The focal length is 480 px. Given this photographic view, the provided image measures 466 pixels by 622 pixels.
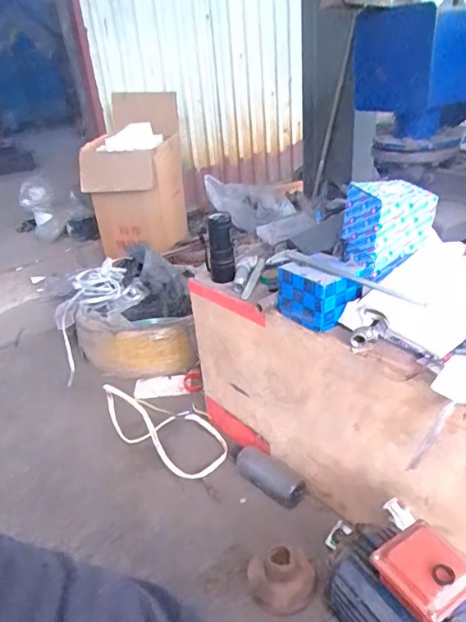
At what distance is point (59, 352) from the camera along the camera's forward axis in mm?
1454

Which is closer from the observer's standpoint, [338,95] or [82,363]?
[82,363]

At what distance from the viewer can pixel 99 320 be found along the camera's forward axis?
1.368 metres

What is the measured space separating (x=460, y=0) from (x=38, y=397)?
1.447 metres

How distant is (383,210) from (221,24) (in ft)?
6.913

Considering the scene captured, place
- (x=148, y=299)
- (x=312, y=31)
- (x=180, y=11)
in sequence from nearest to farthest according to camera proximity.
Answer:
(x=148, y=299), (x=312, y=31), (x=180, y=11)

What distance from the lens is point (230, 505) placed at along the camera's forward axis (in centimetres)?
101.5

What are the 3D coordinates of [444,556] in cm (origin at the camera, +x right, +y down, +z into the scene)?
(28.3, 32.9, 64.0)

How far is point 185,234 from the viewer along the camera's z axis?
7.398ft

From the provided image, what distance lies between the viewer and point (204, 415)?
1159mm

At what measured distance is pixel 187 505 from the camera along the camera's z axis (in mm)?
995

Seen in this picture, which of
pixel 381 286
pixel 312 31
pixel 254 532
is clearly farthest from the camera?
pixel 312 31

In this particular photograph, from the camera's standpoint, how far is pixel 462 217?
117.0 centimetres

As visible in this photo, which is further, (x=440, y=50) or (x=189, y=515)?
(x=440, y=50)

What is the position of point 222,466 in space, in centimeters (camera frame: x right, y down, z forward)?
(-2.3, 34.8, 106.9)

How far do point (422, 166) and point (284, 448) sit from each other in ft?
2.600

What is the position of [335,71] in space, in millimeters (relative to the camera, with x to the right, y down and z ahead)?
(449, -1052, 2104)

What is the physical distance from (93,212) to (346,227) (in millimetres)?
1364

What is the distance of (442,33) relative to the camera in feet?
3.559

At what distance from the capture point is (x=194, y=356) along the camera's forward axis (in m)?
1.364

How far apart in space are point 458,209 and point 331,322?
0.596 metres

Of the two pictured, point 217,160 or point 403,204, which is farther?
point 217,160

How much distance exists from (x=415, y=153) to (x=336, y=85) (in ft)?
3.644
